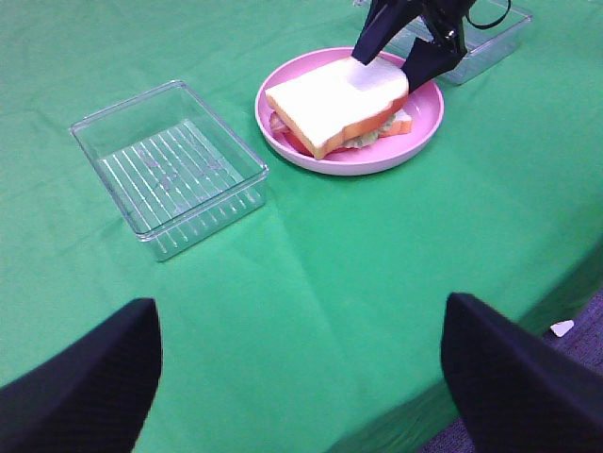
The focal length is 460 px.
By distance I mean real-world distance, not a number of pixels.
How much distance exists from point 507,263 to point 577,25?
0.44 meters

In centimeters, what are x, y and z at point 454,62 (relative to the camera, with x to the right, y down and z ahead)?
(16.8, -15.5, 50.7)

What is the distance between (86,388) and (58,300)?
0.38 m

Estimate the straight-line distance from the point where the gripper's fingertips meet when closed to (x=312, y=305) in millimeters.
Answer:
281

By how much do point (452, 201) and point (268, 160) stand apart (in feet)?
0.65

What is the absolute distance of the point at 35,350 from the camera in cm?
38.2

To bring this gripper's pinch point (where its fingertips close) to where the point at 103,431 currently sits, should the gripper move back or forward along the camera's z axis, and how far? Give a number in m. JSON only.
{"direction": "back", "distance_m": 0.032}

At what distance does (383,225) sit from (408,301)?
8.2 centimetres

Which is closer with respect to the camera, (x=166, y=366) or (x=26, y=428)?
(x=26, y=428)

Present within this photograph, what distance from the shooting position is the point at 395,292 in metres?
0.40

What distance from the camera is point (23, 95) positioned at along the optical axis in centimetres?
61.3

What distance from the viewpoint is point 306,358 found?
367 mm

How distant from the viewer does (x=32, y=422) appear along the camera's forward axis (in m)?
0.07

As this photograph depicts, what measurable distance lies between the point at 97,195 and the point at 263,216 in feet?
0.59

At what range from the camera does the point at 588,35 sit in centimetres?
64.0

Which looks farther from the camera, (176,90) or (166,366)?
(176,90)

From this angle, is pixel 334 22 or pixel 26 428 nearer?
pixel 26 428

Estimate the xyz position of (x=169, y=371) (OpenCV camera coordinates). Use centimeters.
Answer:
(-10.2, 12.9, 36.5)

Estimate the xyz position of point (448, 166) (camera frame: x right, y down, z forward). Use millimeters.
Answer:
(158, -41, 494)

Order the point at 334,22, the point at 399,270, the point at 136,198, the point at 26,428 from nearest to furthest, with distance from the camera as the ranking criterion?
the point at 26,428
the point at 399,270
the point at 136,198
the point at 334,22

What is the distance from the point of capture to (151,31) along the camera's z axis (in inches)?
27.79

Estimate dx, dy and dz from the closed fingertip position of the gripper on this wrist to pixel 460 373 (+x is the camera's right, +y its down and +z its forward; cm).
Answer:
(3.8, 0.8, -1.0)

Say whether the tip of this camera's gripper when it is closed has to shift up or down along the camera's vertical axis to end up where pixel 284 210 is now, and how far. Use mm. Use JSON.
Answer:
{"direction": "up", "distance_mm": 26}

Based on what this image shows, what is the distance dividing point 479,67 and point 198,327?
1.505 feet

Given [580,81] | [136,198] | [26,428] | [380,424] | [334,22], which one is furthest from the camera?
[334,22]

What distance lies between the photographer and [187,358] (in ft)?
1.22

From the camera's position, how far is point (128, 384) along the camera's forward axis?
10.0cm
